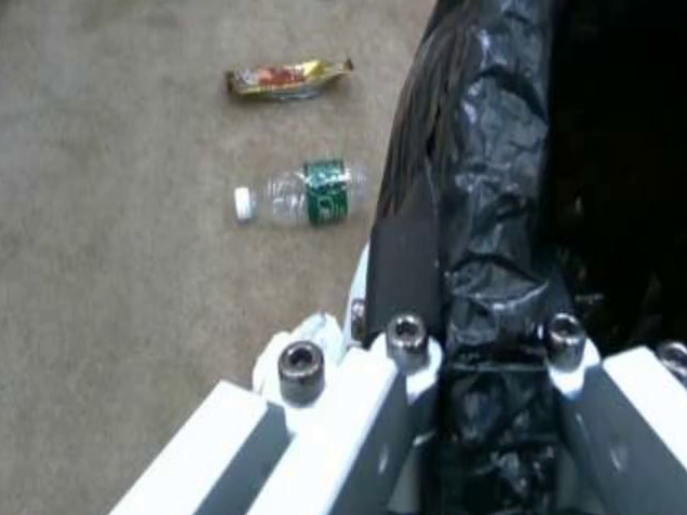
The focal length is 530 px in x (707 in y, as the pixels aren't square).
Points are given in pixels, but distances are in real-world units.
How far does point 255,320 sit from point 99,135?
0.320 meters

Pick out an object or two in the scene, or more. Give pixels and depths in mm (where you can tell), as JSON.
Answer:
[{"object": "gold wrapper", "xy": [290, 76], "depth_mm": 838}, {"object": "clear bottle", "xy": [300, 193]}]

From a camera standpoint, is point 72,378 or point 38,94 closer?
point 72,378

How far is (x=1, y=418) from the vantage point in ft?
1.899

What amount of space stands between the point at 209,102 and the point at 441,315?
776 mm

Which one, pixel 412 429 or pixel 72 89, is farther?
pixel 72 89

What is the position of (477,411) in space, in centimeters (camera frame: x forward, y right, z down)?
(9.1, 2.4, 2.0)

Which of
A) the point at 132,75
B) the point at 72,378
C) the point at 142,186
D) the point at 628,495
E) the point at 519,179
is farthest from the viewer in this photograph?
the point at 132,75

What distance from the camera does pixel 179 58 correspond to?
2.821 ft

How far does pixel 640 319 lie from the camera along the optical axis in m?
0.242

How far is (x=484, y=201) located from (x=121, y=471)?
550 mm

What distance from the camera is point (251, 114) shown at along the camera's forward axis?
2.679ft

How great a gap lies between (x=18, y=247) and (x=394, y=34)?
63.5 cm

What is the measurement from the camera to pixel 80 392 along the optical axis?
0.598 m

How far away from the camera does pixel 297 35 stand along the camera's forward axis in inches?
36.28

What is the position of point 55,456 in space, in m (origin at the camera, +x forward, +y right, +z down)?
(0.566, -0.284, 0.147)

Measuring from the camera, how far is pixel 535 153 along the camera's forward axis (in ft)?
0.348

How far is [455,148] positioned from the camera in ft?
0.357
